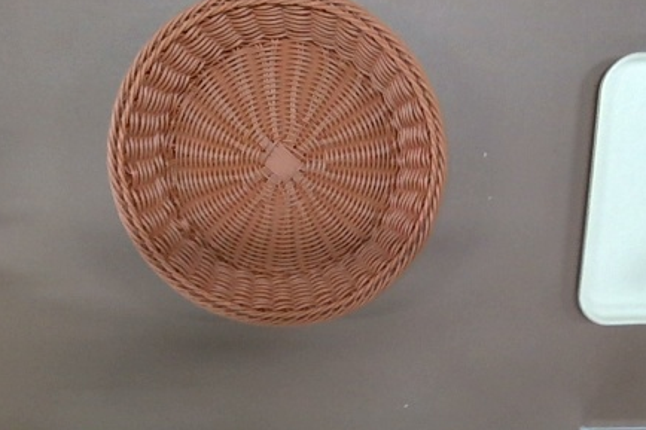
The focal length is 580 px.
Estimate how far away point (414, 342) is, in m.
0.604
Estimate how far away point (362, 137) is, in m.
0.534
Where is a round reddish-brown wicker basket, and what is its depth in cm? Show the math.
Position in the image: (279, 142)
Opposite edges: (109, 154), (444, 154)
Apparent size = 444 - 109 = 335 px
Actual size: about 28.9 cm
Distance from the camera = focal length * actual size / apparent size = 580 * 28.9 / 335 = 50.0 cm
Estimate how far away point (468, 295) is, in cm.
59.2
